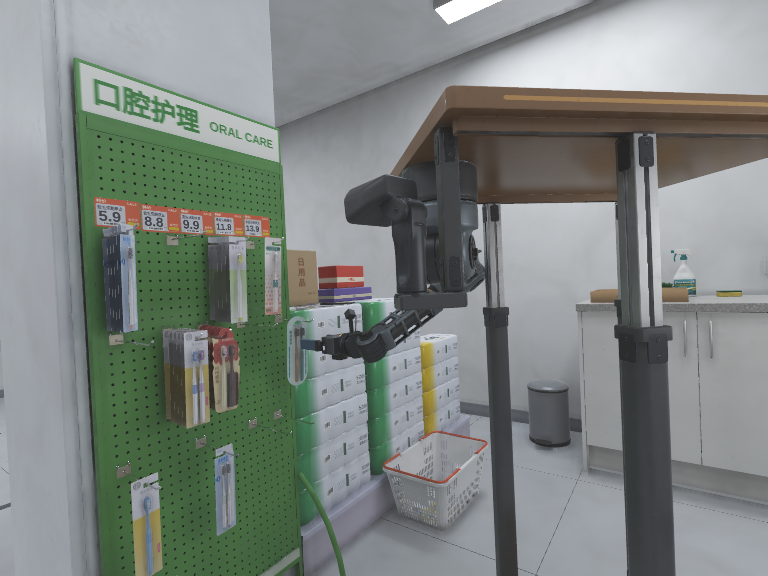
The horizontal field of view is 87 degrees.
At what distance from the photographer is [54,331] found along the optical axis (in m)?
0.939

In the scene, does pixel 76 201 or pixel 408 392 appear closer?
pixel 76 201

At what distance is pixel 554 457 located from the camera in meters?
2.374

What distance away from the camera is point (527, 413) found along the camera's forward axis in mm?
2930

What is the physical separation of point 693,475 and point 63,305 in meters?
2.607

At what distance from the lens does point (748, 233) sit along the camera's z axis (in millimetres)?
2204

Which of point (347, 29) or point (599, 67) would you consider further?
point (347, 29)

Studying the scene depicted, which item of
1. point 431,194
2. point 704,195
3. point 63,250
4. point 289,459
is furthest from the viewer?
point 704,195

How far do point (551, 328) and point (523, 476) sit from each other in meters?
1.062

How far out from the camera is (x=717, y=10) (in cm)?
224.3

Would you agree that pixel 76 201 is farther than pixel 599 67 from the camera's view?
No

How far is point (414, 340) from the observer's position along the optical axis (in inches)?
85.52

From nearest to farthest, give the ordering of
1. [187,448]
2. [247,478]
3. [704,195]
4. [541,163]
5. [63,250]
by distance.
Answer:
[541,163], [63,250], [187,448], [247,478], [704,195]

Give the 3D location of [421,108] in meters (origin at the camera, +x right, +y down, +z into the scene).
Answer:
(0.310, -1.482, 3.350)

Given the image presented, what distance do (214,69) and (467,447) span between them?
1975 mm

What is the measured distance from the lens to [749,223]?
220.0cm

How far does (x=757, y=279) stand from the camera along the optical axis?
2190mm

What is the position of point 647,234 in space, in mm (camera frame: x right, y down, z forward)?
(386, -78, 594)

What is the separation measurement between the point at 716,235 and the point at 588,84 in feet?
3.967

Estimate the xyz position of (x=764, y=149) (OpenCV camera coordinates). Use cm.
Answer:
(73.3, -26.7, 78.2)

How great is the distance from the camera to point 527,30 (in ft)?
9.302

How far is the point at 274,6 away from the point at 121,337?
238.8 cm

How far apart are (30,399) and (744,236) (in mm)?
3170
